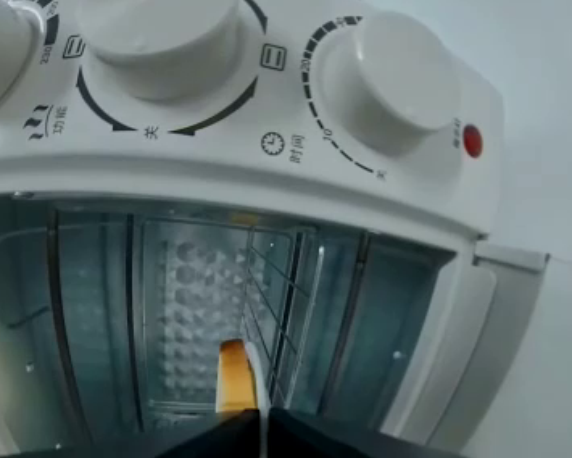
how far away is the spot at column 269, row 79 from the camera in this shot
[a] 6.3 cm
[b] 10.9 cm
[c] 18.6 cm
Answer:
a
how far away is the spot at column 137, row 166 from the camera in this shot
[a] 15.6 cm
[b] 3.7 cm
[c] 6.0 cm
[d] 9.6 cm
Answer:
c
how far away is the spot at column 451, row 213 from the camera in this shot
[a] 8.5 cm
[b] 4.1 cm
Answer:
a
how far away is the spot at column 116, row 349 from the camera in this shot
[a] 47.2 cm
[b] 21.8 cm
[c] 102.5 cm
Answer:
b
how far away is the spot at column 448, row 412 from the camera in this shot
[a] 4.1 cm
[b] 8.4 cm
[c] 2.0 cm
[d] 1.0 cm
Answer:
b
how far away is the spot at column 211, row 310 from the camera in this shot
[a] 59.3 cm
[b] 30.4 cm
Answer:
b
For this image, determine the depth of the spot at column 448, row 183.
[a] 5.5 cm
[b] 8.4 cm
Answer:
b
